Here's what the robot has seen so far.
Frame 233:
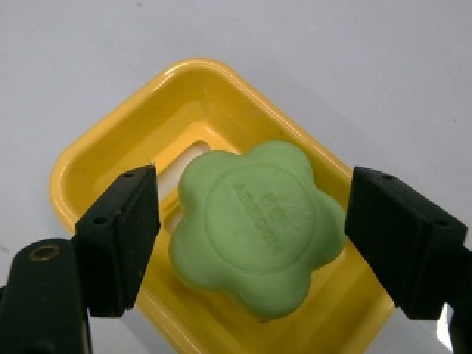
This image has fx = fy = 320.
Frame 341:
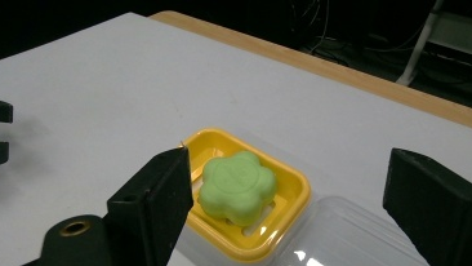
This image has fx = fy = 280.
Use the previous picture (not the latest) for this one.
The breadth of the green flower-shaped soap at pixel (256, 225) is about 6 centimeters.
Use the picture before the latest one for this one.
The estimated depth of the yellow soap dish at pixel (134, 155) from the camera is 15 centimeters.
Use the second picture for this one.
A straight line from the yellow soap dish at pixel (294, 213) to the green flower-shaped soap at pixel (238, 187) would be 5 centimeters long.
